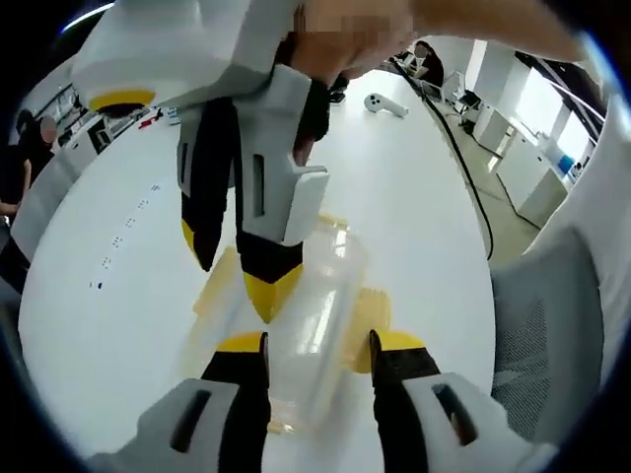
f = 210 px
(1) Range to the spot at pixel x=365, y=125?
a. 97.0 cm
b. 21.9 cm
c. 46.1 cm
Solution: c
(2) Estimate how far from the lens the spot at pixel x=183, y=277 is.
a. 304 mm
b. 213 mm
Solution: b
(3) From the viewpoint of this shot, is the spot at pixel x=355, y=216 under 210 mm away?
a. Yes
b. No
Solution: b
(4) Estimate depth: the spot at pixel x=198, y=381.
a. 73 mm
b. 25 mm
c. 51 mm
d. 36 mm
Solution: c
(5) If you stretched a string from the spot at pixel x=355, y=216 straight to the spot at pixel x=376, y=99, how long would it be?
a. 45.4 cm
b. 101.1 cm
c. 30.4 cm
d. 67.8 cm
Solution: a
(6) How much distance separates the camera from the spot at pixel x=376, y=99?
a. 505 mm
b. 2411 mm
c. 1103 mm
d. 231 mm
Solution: a
